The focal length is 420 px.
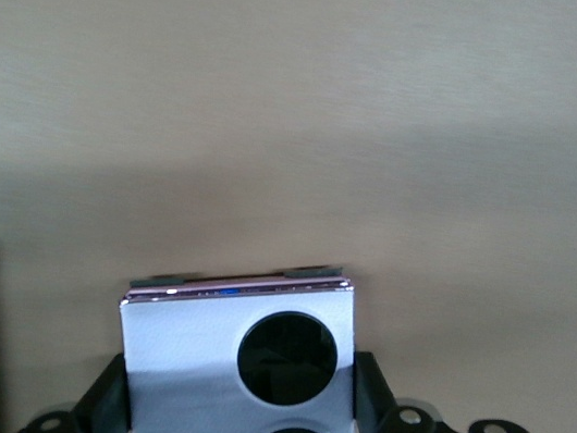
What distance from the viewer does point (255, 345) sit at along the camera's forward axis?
5.21 inches

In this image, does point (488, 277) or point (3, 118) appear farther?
point (488, 277)

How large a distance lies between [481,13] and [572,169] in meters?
0.064

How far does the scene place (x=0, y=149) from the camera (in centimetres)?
12.8

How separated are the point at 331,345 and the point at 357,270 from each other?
28mm

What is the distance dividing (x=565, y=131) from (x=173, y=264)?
145 millimetres

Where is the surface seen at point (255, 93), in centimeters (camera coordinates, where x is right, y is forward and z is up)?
(-1.1, 13.5, 4.0)

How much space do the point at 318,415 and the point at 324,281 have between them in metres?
0.043

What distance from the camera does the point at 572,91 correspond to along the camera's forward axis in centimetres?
14.9

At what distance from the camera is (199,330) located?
13.0 centimetres

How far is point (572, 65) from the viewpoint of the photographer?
0.147 meters

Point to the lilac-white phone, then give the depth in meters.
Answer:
(236,360), 0.133 meters

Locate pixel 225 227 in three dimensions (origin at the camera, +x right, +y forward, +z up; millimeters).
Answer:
(-21, 141, -4)

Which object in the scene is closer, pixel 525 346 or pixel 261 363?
pixel 261 363

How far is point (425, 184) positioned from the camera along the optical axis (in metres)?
0.148

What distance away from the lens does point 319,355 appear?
135 millimetres

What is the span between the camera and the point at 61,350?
14.1cm
